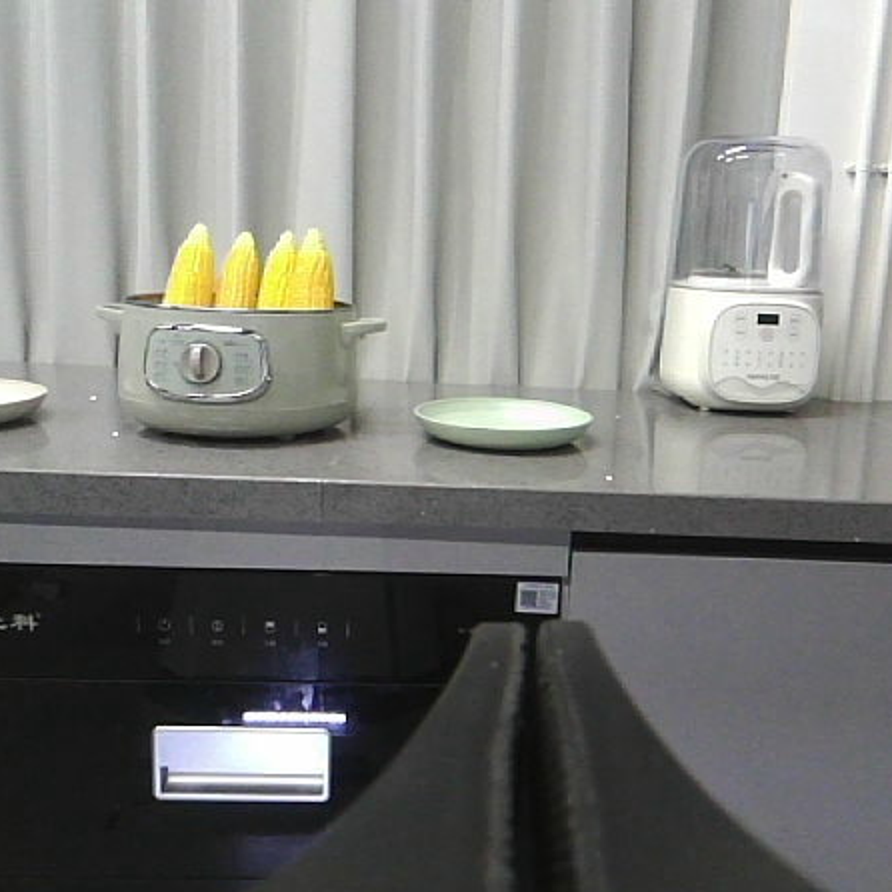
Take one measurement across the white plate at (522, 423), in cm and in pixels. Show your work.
Real size ≈ 18.1 cm
Endpoints: (421, 423), (591, 423)
Size in the image = 591 − 421 = 170 px
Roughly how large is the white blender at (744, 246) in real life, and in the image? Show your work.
Real size ≈ 35.9 cm
Endpoints: (736, 408), (751, 138)
Size in the image = √((751 − 736)² + (408 − 138)²) = 270 px
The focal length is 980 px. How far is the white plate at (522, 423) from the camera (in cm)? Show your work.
Depth = focal length × real size / size in the image = 980 × 18.1 / 170 = 104.3 cm
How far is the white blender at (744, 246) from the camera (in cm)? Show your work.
Depth = focal length × real size / size in the image = 980 × 35.9 / 270 = 130.3 cm
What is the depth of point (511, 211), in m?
1.43
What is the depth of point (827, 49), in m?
1.43
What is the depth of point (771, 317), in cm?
129.4
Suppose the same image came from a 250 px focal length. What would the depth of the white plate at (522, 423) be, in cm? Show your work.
Depth = focal length × real size / size in the image = 250 × 18.1 / 170 = 26.6 cm
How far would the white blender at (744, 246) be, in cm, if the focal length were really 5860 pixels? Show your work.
Depth = focal length × real size / size in the image = 5860 × 35.9 / 270 = 779.2 cm
